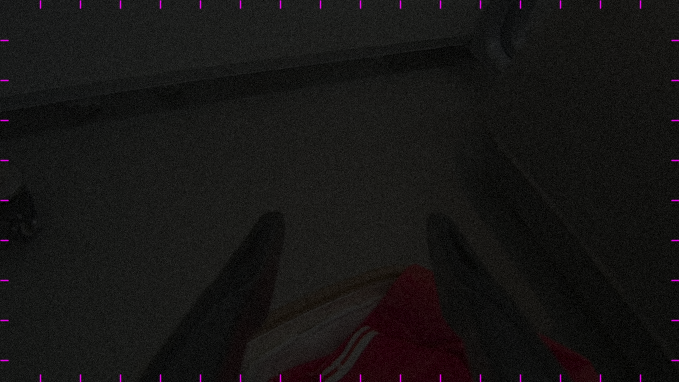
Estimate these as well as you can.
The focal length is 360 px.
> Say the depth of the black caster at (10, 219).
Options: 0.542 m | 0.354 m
0.354 m
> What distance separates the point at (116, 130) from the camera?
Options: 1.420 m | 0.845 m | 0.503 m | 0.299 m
0.503 m
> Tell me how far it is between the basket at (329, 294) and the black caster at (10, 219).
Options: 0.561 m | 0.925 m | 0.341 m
0.341 m
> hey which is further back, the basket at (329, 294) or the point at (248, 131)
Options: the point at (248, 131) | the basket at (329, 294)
the point at (248, 131)
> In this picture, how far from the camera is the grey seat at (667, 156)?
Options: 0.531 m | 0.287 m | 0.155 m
0.287 m
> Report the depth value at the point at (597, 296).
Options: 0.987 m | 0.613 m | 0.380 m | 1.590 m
0.380 m
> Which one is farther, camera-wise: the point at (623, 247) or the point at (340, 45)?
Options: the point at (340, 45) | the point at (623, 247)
the point at (340, 45)
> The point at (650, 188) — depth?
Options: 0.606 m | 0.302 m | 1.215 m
0.302 m
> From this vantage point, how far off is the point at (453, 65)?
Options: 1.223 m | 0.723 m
0.723 m
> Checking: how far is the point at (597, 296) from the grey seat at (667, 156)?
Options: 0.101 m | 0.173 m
0.173 m
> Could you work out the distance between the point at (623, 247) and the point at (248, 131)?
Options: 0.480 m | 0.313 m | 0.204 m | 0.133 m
0.480 m
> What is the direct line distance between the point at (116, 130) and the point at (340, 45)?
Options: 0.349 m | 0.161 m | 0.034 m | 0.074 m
0.349 m
